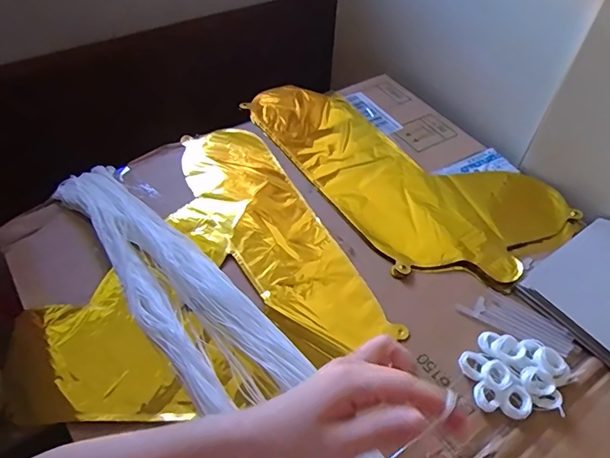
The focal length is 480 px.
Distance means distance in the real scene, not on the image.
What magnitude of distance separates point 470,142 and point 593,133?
0.148 meters

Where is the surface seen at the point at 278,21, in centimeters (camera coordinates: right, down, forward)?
(-5.6, -43.4, 100.7)

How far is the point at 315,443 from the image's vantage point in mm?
279

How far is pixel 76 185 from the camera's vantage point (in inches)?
22.57

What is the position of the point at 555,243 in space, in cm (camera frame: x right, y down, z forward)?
(28.4, 1.7, 54.7)

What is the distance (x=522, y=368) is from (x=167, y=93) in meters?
0.849

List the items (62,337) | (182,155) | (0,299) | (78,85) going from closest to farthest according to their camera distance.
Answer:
1. (62,337)
2. (182,155)
3. (78,85)
4. (0,299)

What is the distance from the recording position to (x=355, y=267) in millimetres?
500

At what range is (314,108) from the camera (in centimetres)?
70.1

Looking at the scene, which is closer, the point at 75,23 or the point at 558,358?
the point at 558,358

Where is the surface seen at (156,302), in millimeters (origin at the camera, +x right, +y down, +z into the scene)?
(-144, 71, 465)

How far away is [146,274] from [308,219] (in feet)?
0.597

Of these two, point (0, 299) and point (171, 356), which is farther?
point (0, 299)

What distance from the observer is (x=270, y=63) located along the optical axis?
1.063m

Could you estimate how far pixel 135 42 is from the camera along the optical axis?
900 mm

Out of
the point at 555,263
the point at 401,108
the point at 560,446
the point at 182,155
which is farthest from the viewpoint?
the point at 401,108

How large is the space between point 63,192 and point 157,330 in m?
0.245

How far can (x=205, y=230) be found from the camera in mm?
533

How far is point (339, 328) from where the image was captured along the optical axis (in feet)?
1.515

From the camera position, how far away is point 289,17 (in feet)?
3.315

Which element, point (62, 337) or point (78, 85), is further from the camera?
point (78, 85)

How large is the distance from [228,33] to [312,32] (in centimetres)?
18.7

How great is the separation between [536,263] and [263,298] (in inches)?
11.58
